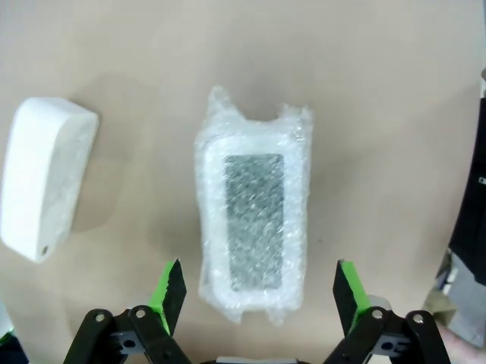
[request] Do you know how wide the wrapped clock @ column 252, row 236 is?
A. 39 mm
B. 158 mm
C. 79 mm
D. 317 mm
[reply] C.
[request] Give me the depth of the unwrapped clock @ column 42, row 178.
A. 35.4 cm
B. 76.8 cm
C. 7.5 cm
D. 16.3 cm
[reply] D.
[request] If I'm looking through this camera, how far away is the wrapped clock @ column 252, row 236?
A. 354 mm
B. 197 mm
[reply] B.
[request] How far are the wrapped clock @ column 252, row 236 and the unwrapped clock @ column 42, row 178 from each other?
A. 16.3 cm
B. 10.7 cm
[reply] A.
